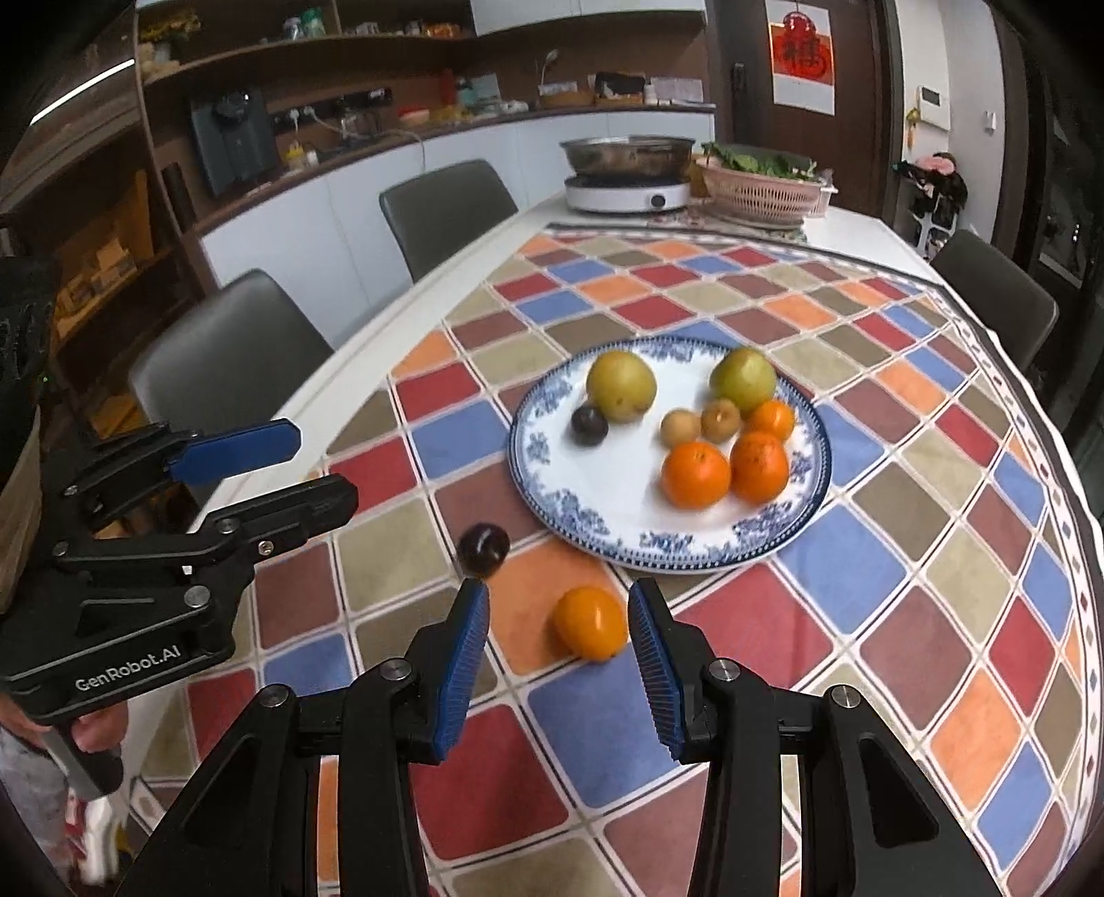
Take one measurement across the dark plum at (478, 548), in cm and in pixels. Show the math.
Real span: about 2.7 cm
Endpoints: (459, 538), (503, 562)
Span in the image = sqrt((503 - 459)^2 + (562 - 538)^2) = 50 px
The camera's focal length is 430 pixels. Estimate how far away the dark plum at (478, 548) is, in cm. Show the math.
Depth = focal length * real span / span in the image = 430 * 2.7 / 50 = 23.2 cm
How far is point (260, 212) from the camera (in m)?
0.634
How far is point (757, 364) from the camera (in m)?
0.258
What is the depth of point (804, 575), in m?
0.202
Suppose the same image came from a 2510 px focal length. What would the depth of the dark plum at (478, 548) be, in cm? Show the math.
Depth = focal length * real span / span in the image = 2510 * 2.7 / 50 = 135.5 cm
